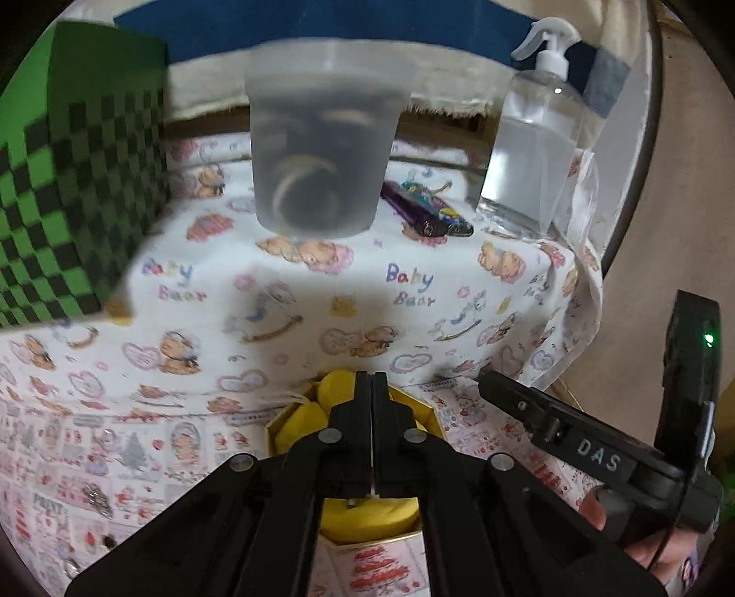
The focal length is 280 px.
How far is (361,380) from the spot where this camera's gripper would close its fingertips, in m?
0.016

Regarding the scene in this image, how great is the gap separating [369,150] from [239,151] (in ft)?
0.379

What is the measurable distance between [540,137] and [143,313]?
303mm

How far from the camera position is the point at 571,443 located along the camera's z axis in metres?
0.084

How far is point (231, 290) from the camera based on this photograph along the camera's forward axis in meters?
0.131

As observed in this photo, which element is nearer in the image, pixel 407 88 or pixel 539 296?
pixel 407 88

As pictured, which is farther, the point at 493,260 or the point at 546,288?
the point at 546,288

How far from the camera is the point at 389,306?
0.165 metres

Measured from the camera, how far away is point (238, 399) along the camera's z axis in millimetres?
190

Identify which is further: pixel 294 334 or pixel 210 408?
pixel 210 408

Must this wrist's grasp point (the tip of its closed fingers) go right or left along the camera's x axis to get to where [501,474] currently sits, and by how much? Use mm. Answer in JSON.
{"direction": "right", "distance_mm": 37}

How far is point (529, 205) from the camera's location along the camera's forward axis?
0.693ft

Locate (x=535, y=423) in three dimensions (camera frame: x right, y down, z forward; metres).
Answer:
(0.081, 0.056, 0.109)

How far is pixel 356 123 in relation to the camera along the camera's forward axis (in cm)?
11.3

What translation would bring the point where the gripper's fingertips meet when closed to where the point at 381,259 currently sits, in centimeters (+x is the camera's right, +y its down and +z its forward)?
(0.9, -6.0, 1.9)

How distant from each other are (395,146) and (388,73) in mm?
121

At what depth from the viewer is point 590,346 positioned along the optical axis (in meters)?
0.250

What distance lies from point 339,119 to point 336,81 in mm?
20

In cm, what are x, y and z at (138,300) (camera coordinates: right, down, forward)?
(-11.8, -0.3, 11.1)

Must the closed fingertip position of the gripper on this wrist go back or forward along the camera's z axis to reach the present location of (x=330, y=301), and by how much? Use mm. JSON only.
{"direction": "forward", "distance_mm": 24}

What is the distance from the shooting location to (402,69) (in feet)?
0.329

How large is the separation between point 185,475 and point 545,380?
0.409m

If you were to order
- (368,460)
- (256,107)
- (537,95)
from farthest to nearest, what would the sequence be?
(537,95) > (256,107) > (368,460)

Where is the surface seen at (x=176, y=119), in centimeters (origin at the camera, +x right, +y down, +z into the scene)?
(-13.8, -13.6, 13.6)

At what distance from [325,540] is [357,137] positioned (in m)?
0.212

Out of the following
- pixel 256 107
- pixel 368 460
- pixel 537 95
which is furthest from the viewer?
pixel 537 95

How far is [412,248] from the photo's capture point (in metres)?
0.157
